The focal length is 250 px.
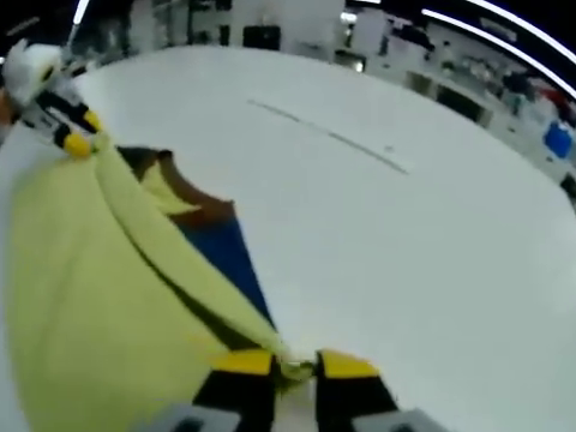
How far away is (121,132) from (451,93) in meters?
3.133

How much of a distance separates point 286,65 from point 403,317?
0.836 m

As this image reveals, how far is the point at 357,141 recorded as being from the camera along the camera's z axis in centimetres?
32.5

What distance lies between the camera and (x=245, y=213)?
0.201 meters

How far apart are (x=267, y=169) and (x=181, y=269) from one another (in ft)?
0.460

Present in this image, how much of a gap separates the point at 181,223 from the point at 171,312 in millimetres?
74

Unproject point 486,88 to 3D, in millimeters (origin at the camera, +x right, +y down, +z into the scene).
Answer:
(2453, -1655, 2112)

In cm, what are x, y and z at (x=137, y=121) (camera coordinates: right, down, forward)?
(-24.3, -15.6, 33.6)

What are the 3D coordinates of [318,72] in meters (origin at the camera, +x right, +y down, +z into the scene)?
(0.093, -0.450, 0.694)

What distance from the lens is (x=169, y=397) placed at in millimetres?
92

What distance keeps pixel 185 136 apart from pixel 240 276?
0.751ft

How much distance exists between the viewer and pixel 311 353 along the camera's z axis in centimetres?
12.4

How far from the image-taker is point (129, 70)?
30.65 inches

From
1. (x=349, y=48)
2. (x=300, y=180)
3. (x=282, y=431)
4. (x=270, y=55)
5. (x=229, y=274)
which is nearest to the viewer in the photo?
(x=282, y=431)

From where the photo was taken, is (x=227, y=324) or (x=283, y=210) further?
(x=283, y=210)

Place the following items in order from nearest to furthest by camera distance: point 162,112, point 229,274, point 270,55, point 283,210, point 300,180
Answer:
1. point 229,274
2. point 283,210
3. point 300,180
4. point 162,112
5. point 270,55

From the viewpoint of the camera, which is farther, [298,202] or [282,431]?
[298,202]

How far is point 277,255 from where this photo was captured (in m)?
0.173

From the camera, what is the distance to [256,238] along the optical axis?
7.18 inches

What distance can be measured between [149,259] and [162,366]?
0.243ft

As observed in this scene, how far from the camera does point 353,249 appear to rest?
184 mm

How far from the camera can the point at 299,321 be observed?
5.44 inches

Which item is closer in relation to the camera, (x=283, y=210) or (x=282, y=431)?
(x=282, y=431)
